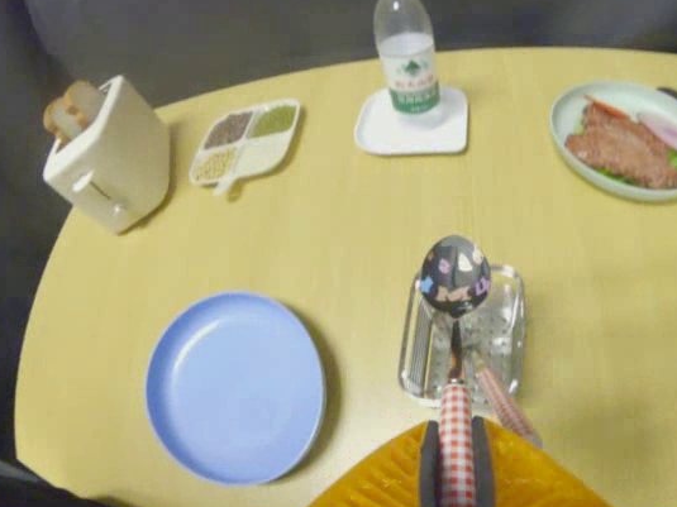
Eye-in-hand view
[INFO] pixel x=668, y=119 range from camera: 14.2 inches
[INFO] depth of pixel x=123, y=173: 19.5 inches
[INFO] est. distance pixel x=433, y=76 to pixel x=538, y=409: 15.9 inches
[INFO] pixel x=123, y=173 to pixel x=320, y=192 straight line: 10.9 inches
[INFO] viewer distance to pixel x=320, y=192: 19.0 inches
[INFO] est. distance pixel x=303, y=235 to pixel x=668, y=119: 18.5 inches
